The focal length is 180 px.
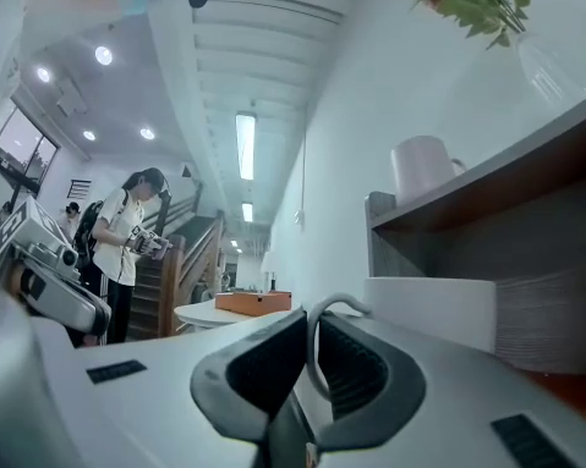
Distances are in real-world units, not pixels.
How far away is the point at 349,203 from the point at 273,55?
1.68 metres

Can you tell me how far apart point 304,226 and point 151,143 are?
3.25 m

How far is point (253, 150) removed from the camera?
2181 mm

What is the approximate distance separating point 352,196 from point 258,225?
401.8cm

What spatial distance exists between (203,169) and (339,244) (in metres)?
3.13

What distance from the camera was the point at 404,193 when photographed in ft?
0.68

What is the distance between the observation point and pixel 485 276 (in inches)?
6.67

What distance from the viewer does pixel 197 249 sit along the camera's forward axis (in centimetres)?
320.2

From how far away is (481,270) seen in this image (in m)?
0.18

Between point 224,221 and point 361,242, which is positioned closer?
point 361,242

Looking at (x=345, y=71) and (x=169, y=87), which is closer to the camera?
(x=345, y=71)

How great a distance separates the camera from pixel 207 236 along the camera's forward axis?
12.594 ft

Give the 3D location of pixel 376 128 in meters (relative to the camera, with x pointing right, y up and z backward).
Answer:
(0.253, 0.328, -0.485)

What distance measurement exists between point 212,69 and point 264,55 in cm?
57.9

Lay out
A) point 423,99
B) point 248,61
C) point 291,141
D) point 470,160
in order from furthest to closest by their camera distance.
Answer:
point 291,141, point 248,61, point 423,99, point 470,160

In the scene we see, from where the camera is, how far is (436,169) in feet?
0.57

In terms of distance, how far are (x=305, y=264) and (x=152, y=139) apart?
3344 millimetres

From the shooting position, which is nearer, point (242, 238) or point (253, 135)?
point (253, 135)

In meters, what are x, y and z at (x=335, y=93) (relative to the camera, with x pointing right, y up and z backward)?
(0.232, 0.823, -0.889)

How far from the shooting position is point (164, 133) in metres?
2.45

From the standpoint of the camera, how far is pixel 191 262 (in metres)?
2.90

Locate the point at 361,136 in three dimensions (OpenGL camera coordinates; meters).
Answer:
(0.242, 0.354, -0.582)

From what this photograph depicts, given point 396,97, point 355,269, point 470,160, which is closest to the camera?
point 470,160
